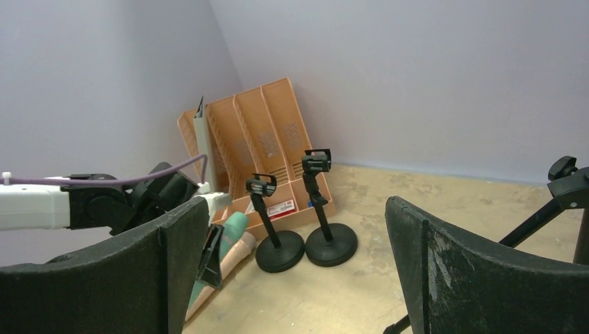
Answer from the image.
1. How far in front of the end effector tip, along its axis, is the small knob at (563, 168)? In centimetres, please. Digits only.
9.1
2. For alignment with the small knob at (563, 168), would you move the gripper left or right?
right
